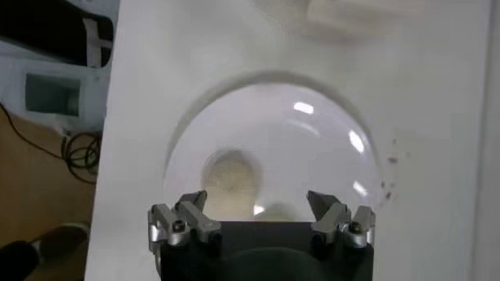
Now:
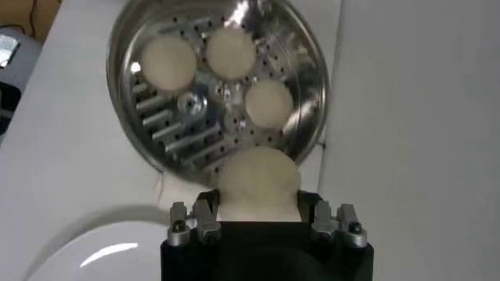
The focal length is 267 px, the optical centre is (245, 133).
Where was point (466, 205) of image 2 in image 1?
out of view
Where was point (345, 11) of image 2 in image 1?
out of view
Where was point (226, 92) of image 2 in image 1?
out of view
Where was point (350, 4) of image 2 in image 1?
out of view
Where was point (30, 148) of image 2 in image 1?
[145, 21]
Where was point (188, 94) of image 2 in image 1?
out of view
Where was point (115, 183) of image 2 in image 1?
[238, 52]
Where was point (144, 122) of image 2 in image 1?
out of view
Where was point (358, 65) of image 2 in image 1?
out of view
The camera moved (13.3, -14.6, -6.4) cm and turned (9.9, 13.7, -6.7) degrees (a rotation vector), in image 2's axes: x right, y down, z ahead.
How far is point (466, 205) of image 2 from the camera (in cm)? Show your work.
In image 1: out of view, so can't triangulate
Estimated depth ≈ 32.4 cm
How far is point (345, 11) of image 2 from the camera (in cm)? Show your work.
In image 1: out of view, so can't triangulate
Estimated depth ≈ 71.7 cm
